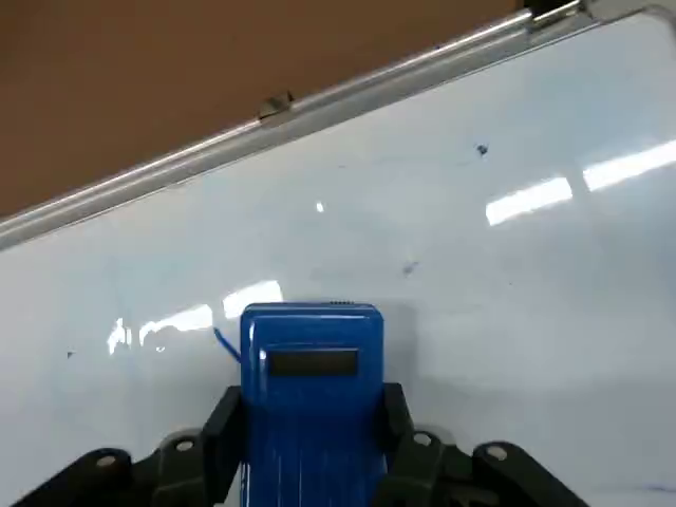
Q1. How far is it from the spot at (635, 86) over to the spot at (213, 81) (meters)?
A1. Around 0.191 m.

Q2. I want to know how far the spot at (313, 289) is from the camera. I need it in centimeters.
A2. Around 18.2 cm.

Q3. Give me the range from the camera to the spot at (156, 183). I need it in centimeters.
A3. Around 20.6 cm.

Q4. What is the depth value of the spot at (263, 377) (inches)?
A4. Around 5.4 in.

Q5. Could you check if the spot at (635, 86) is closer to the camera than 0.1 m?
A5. No.

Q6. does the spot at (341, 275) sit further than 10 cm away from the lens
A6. Yes.

